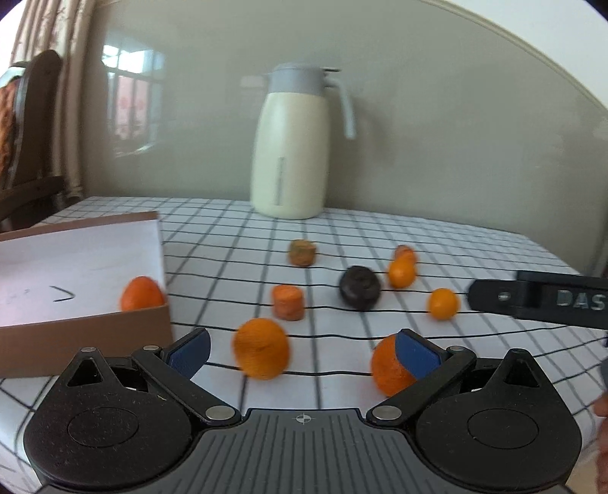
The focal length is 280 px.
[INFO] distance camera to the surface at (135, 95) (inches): 19
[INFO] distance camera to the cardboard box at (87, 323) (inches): 5
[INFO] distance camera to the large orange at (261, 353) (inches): 6
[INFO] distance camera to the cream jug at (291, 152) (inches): 17
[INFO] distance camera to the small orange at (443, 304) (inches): 9
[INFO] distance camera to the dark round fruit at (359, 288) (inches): 10
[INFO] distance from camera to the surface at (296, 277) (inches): 12
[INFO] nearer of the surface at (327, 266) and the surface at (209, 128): surface at (327, 266)
